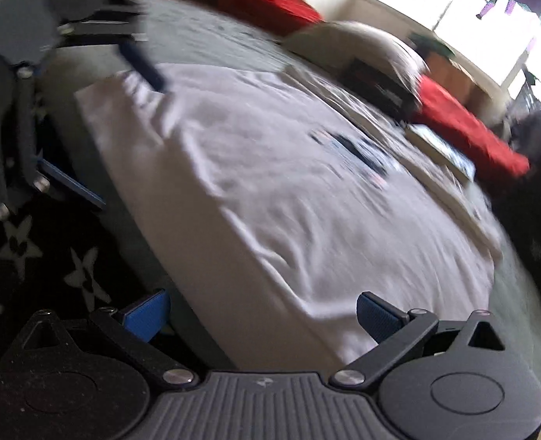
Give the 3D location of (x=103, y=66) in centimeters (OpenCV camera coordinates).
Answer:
(-17.6, -16.5, 24.1)

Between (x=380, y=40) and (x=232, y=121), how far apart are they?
781mm

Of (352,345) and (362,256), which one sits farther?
(362,256)

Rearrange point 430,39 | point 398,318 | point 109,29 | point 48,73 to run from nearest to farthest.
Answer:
point 398,318
point 109,29
point 48,73
point 430,39

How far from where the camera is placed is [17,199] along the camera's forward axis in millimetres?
104

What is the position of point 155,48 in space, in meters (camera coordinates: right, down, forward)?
(-0.151, -0.230, 0.317)

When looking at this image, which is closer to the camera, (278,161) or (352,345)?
(352,345)

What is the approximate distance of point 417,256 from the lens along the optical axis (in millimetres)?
222

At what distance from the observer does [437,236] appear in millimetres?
267

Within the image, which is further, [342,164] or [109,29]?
[342,164]

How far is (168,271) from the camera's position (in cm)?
15.1

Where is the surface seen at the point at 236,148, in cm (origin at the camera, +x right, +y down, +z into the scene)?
(-2.6, -5.6, 22.0)

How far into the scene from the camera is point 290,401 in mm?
49

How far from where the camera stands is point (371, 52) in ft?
2.282

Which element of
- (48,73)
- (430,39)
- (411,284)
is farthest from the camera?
(430,39)

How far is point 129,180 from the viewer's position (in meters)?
0.169

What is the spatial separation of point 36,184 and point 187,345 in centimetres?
11.6

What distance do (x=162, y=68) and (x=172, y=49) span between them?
0.105 meters

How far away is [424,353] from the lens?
0.250 ft

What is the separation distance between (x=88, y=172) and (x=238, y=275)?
0.133 m

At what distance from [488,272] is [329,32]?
783mm

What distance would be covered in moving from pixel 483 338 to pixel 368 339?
0.086m

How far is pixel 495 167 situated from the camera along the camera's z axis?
2.186 feet
